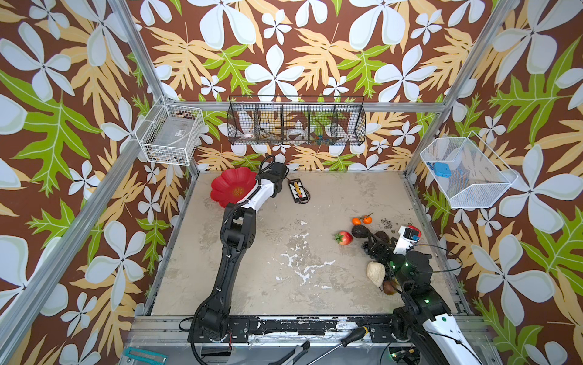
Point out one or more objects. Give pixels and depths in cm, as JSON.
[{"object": "dark avocado", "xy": [359, 231], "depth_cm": 94.3}, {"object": "red apple with leaf", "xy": [343, 238], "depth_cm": 93.0}, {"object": "dark purple mangosteen", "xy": [382, 235], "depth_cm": 93.2}, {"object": "blue object in basket", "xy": [441, 169], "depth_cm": 87.2}, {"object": "black base rail", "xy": [335, 329], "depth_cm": 76.4}, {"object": "brown round fruit", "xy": [389, 289], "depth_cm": 80.4}]
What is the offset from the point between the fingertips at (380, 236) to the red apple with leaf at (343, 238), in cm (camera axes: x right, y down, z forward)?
-10.0, 3.4, 13.2
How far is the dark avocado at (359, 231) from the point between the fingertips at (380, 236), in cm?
14.9
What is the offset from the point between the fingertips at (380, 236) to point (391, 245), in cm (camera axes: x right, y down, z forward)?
-0.2, 1.3, -9.3
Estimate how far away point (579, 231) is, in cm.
51.1
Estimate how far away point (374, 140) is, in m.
1.112
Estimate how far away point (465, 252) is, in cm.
85.8
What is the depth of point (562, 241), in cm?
54.0
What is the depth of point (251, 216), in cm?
64.6
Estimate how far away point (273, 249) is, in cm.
95.1
